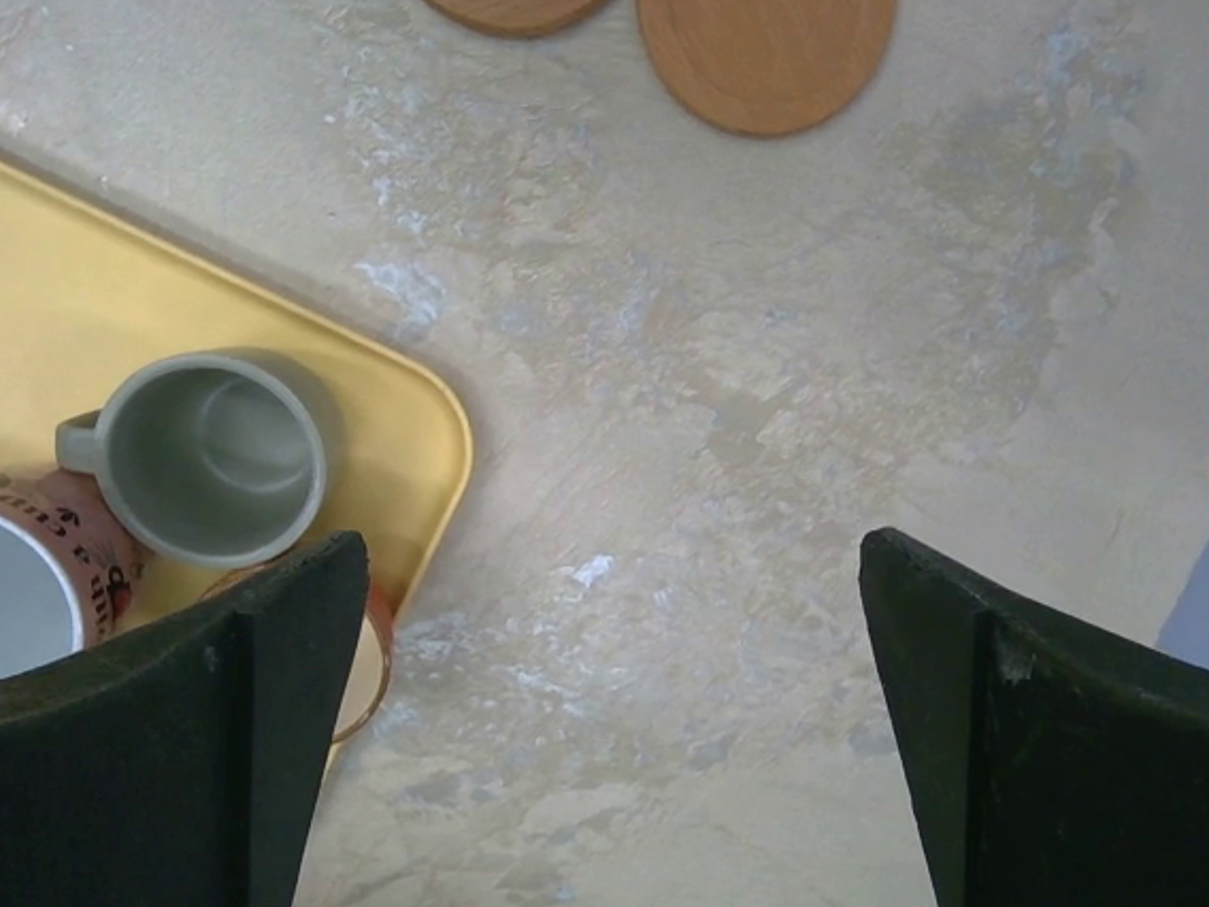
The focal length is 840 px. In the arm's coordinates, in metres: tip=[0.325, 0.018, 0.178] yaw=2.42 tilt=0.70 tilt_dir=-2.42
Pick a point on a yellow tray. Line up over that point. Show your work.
Yellow tray: pixel (54, 297)
Spot straight below the gripper: (567, 410)
Gap right in the picture: about -0.174 m
Gap up in the picture: about 0.044 m
Picture right, in the arm's axes = (cos(yaw), sin(yaw)) = (cos(2.42), sin(2.42)) = (-0.751, 0.661)
Picture up, in the arm's axes = (-sin(yaw), cos(yaw)) = (-0.661, -0.751)
Move = gap right * picture right + gap up * picture up = -0.174 * (-0.751, 0.661) + 0.044 * (-0.661, -0.751) = (0.102, -0.148) m
Target = tip + move = (0.325, 0.018) + (0.102, -0.148) = (0.427, -0.130) m
Distance to move = sqrt(0.102^2 + (-0.148)^2) = 0.180 m
Lined up before moving (within 0.02 m)? 0.180 >= 0.02, so no
